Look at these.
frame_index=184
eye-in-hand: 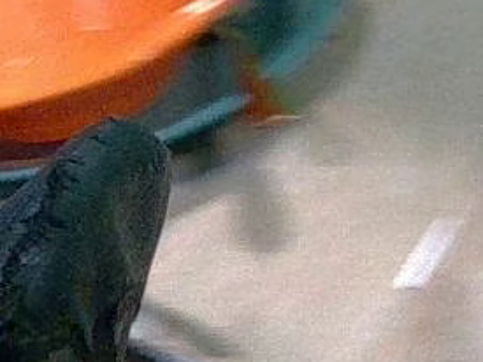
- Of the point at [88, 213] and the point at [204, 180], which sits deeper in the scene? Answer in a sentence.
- Of the point at [88, 213] and the point at [204, 180], the more distant from the viewpoint is the point at [204, 180].
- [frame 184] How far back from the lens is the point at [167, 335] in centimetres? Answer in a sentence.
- Along the camera's viewing axis, the point at [167, 335] is 23.8 centimeters out.
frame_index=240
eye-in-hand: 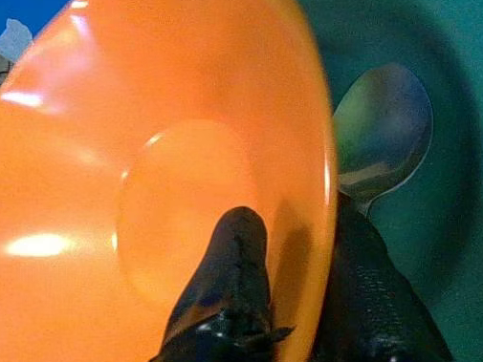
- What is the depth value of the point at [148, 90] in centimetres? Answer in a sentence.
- The camera sees the point at [148, 90] at a depth of 17.5 centimeters.
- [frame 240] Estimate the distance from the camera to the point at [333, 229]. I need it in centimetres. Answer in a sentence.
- The camera is separated from the point at [333, 229] by 7.2 centimeters.
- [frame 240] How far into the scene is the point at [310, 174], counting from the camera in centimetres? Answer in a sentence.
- The point at [310, 174] appears at a camera distance of 7.9 centimeters.
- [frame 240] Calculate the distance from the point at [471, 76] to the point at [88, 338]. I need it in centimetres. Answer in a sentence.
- The point at [471, 76] and the point at [88, 338] are 17.6 centimeters apart.
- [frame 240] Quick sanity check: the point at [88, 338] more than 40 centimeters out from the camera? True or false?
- false
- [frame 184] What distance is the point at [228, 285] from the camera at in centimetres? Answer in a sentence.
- From the lens, the point at [228, 285] is about 24.7 centimeters away.
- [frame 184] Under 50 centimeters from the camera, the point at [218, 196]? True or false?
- true
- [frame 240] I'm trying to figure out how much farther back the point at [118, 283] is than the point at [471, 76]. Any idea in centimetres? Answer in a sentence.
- The difference in camera distance, the point at [118, 283] minus the point at [471, 76], is 9.1 centimeters.
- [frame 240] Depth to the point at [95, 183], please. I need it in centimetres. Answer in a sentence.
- From where the picture was taken, the point at [95, 183] is about 19.8 centimeters away.
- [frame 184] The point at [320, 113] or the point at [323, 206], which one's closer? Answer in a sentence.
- Out of the point at [323, 206] and the point at [320, 113], closest to the camera is the point at [323, 206].
